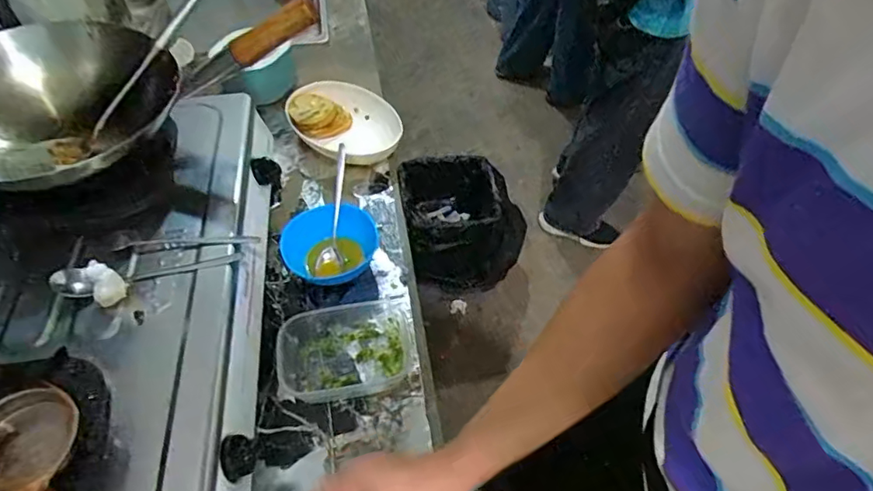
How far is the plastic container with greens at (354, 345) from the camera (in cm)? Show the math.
Edges: (275, 351), (414, 351)
Real size ≈ 17.2 cm
Apparent size = 414 - 275 = 139 px
Focal length ≈ 530 px
Depth = focal length · real size / apparent size = 530 · 17.2 / 139 = 65.6 cm
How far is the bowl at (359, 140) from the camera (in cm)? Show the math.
Edges: (286, 101), (399, 141)
Real size ≈ 20.5 cm
Apparent size = √((399 - 286)² + (141 - 101)²) = 120 px
Depth = focal length · real size / apparent size = 530 · 20.5 / 120 = 90.5 cm
